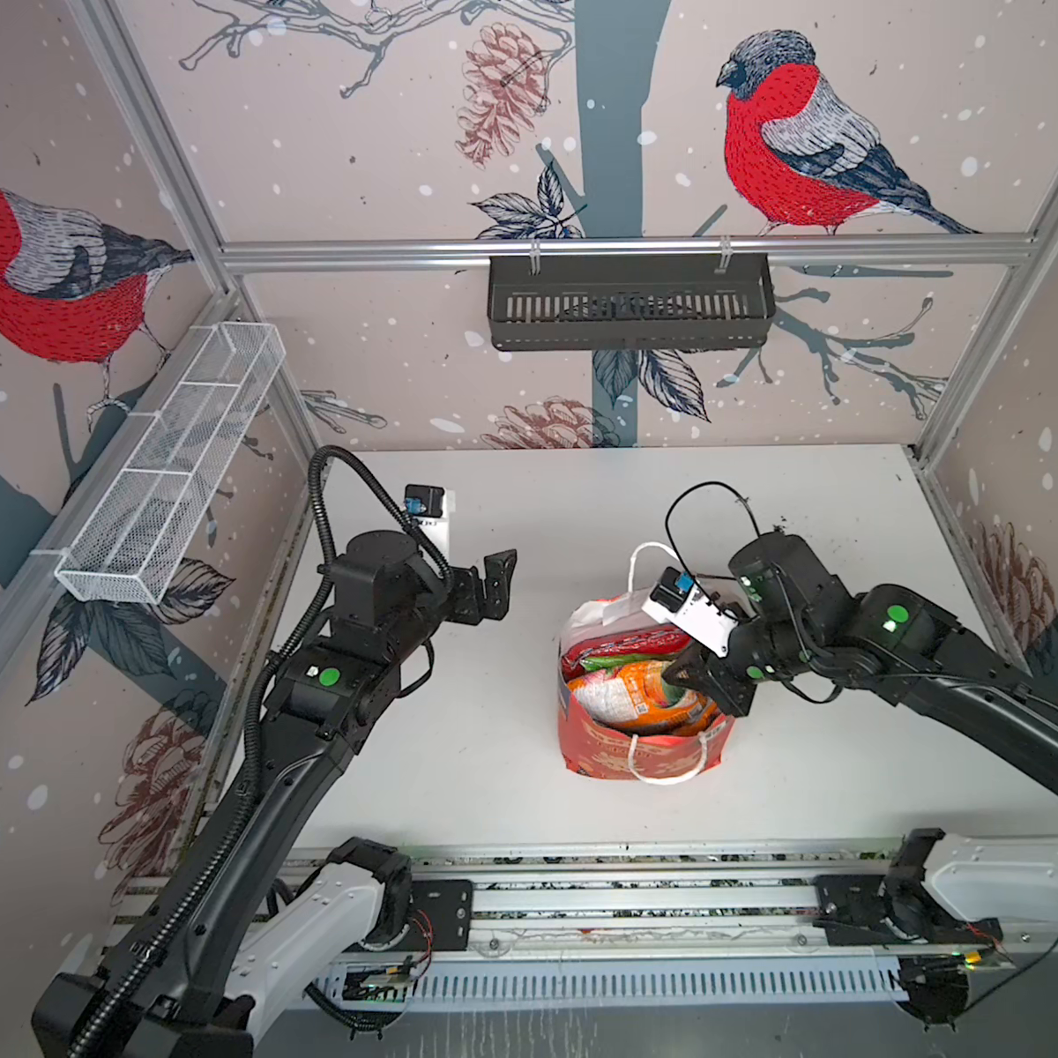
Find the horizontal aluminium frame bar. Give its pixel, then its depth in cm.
(637, 264), 93.2 cm
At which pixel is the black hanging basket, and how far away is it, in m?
(603, 303), 1.077 m
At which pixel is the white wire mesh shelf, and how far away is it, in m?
(167, 488), 0.773 m
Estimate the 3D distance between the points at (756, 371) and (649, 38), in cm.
54.3
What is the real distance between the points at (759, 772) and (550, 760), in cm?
28.1
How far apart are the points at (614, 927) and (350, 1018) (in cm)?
29.7
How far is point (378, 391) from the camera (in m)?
1.176
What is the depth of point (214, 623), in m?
0.968
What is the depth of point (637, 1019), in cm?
69.1
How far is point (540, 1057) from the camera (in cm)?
67.2
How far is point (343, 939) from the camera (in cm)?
59.7
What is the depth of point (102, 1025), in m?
0.364
